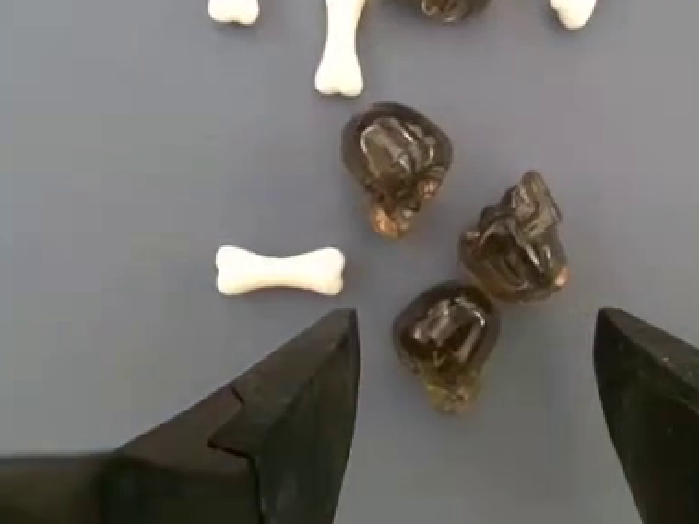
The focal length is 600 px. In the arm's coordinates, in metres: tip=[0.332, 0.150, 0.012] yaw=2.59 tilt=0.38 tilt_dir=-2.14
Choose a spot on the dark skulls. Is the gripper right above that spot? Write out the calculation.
Dark skulls: pixel (447, 345)
Spot straight below the gripper: (480, 341)
Offset right in the picture ≈ -0.005 m
Offset up in the picture ≈ -0.001 m
Picture right, in the arm's axes = (cos(yaw), sin(yaw)) = (cos(2.59), sin(2.59)) = (-0.852, 0.524)
Picture up, in the arm's axes = (-sin(yaw), cos(yaw)) = (-0.524, -0.852)
Move = offset right * picture right + offset up * picture up = -0.005 * (-0.852, 0.524) + (-0.001) * (-0.524, -0.852) = (0.005, -0.002) m
Target = tip + move = (0.332, 0.150) + (0.005, -0.002) = (0.337, 0.148) m
Distance to move = sqrt(0.005^2 + (-0.002)^2) = 0.005 m
Lined up (within 0.02 m)? 0.005 < 0.02, so yes
